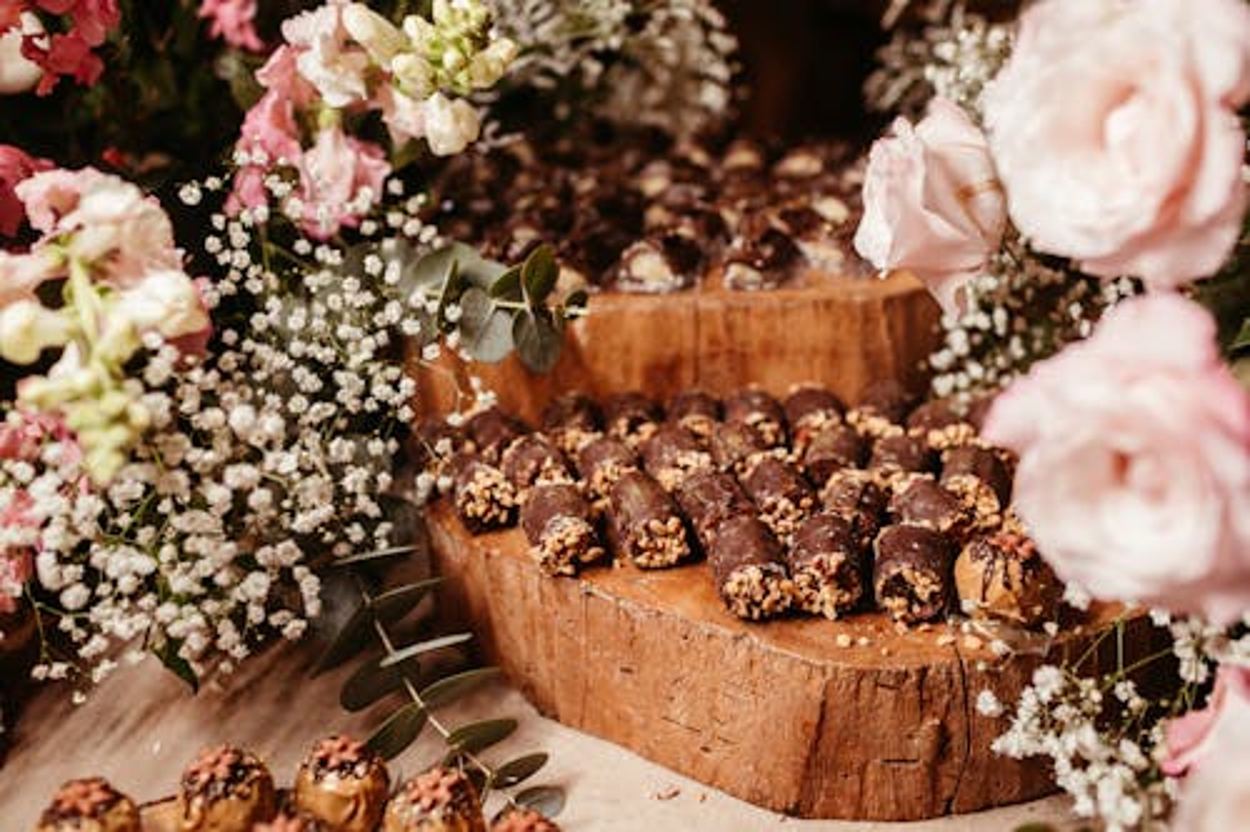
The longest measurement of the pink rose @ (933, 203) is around 2.5 in.
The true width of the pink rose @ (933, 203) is 1.7 in.
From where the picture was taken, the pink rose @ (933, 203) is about 28.1 in away.
